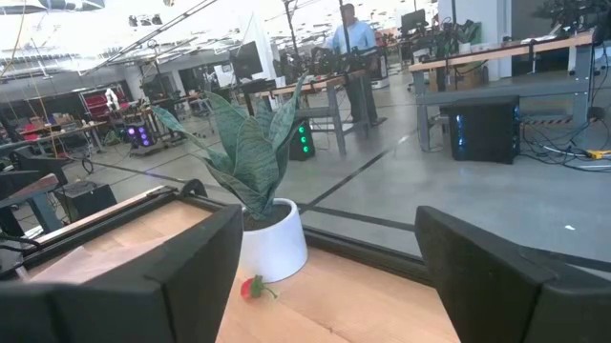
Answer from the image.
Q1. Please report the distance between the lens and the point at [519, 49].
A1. 2.03 metres.

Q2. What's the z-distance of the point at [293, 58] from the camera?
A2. 3.76 metres.

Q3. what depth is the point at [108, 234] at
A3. 0.65 metres.

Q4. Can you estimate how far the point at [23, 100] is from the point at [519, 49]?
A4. 5.03 metres.

